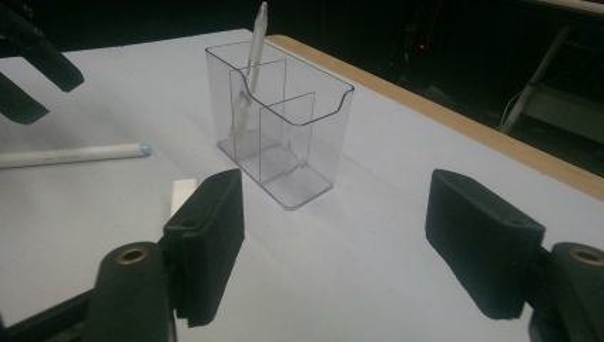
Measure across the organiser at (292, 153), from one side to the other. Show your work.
Actual size ≈ 12.2 cm
Opposite edges: (257, 182), (284, 52)
Size in pixels = √((284 - 257)² + (182 - 52)²) = 133 px
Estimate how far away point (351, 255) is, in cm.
23.9
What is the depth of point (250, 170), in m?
0.292
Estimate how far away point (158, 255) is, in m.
0.063
